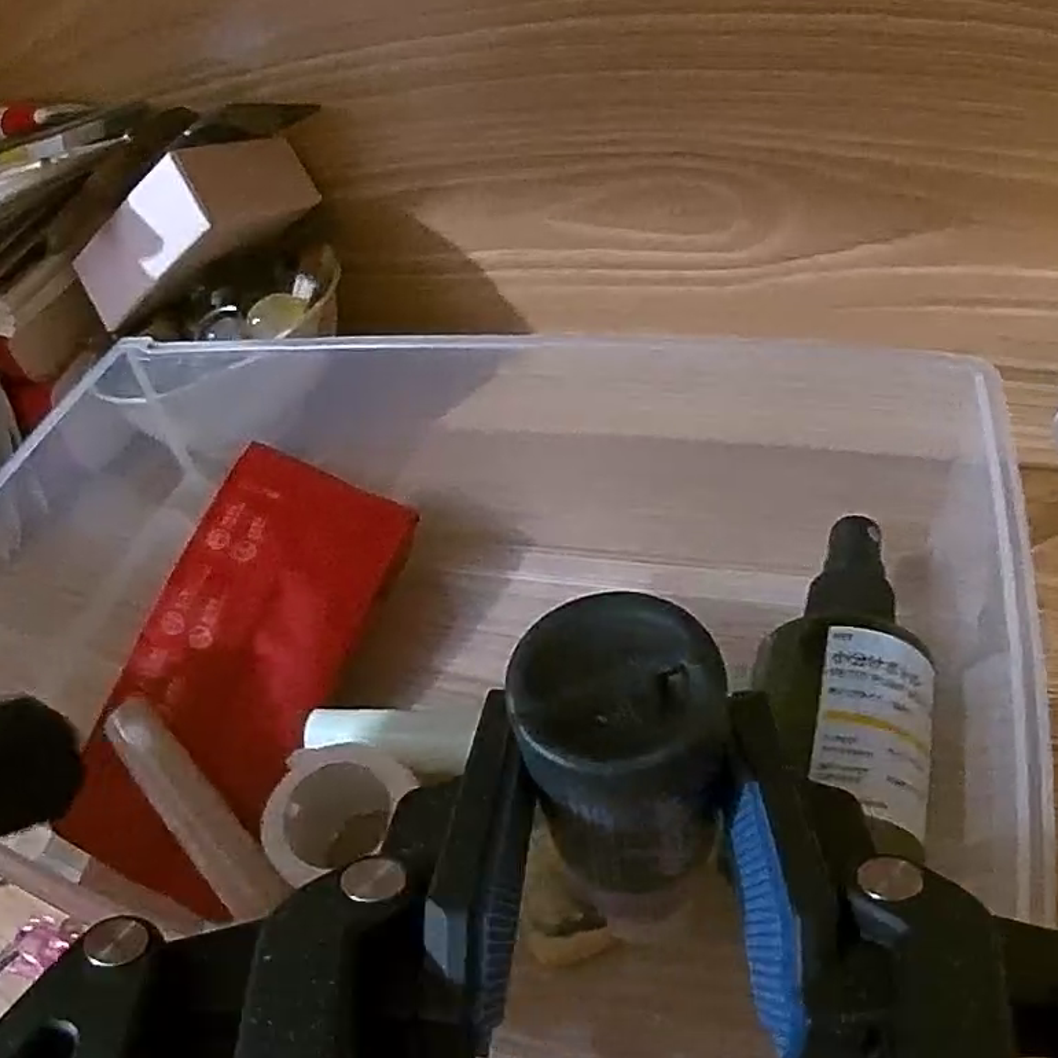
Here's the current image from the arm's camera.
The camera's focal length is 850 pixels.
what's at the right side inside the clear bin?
It's a dark spray bottle with a white label.
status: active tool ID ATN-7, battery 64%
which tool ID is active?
The active tool ID is ATN-7.
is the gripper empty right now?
No, it has a dark cylindrical object between its jaws.
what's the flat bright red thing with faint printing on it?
It looks like a red box or packet.
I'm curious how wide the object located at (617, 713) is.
I'd say 2.5 cm.
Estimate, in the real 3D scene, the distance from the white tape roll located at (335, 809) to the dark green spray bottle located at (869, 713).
Straight line: 11.9 cm.
